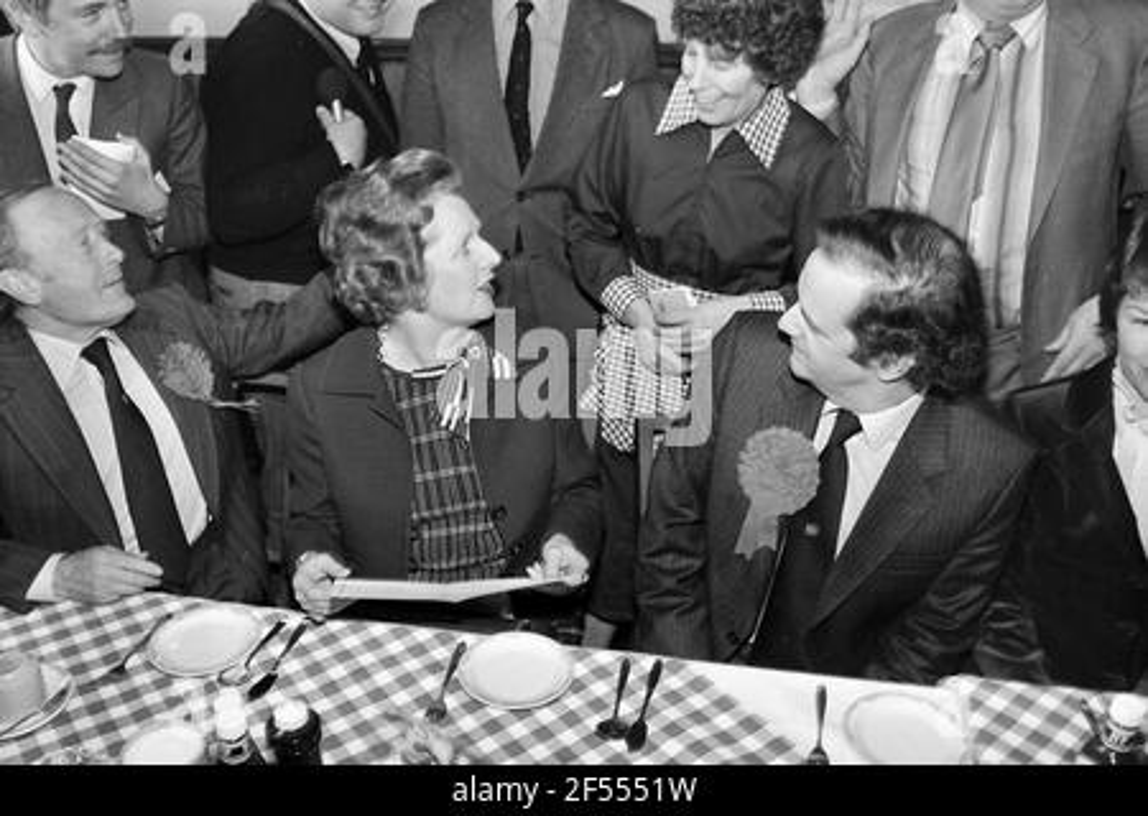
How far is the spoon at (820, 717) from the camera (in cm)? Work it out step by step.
Opposite edges: (818, 685), (818, 764)
Physical span across the line of sight ≈ 17.0 cm
Span in the image = 764 - 685 = 79 px
Focal length ≈ 1110 px
Depth = focal length × physical span / span in the image = 1110 × 17.0 / 79 = 238.9 cm
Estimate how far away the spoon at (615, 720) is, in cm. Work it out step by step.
Opposite edges: (630, 660), (601, 738)
Physical span across the line of sight ≈ 18.4 cm
Span in the image = √((630 - 601)² + (738 - 660)²) = 83 px
Depth = focal length × physical span / span in the image = 1110 × 18.4 / 83 = 246.1 cm
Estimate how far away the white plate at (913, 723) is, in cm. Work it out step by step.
Opposite edges: (842, 728), (964, 728)
Physical span across the line of sight ≈ 26.6 cm
Span in the image = 964 - 842 = 122 px
Depth = focal length × physical span / span in the image = 1110 × 26.6 / 122 = 242.0 cm
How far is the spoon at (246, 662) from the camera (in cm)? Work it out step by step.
Opposite edges: (220, 685), (286, 622)
Physical span across the line of sight ≈ 21.6 cm
Span in the image = √((286 - 220)² + (685 - 622)²) = 91 px
Depth = focal length × physical span / span in the image = 1110 × 21.6 / 91 = 263.5 cm
